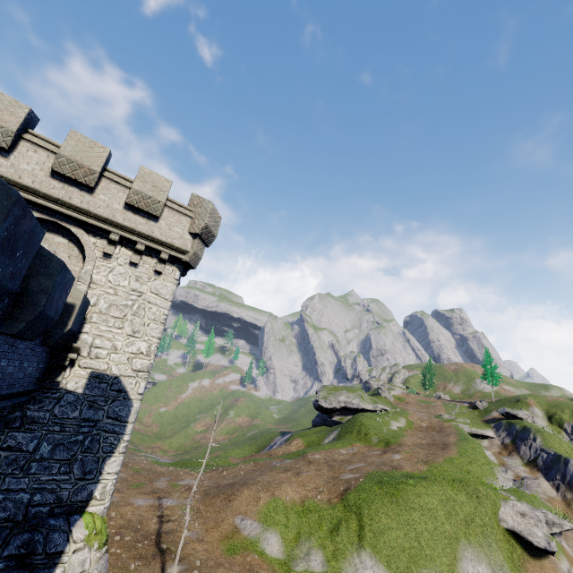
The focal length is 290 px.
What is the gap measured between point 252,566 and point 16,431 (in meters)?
16.7

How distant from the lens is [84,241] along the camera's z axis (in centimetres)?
1112

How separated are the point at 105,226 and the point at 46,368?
5.46m

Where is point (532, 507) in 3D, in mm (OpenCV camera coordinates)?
(18054, 16213, 21047)

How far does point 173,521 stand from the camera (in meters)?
20.3

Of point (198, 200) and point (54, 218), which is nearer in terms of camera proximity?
point (54, 218)

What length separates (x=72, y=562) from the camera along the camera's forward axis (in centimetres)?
859

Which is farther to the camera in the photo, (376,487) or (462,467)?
(462,467)

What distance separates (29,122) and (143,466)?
105 feet

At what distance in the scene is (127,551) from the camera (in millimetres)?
16141

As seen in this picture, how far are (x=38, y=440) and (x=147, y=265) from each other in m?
6.99

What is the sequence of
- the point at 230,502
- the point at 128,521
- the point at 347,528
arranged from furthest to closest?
the point at 230,502, the point at 347,528, the point at 128,521

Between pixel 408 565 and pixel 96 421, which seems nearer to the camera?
pixel 96 421

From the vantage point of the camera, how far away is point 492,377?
56.2 m

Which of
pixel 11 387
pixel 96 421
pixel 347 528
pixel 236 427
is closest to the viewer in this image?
pixel 11 387

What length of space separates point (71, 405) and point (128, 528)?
14.2m

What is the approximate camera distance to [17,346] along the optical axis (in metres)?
6.91

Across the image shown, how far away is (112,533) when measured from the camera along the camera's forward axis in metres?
17.3

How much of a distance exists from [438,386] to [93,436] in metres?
83.7

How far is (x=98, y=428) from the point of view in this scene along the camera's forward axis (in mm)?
10281

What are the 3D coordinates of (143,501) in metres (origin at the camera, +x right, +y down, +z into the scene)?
(-10.86, 16.38, 21.80)

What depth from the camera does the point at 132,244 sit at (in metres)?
12.2

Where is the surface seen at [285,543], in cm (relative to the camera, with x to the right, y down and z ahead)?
(-9, 1800, 2003)
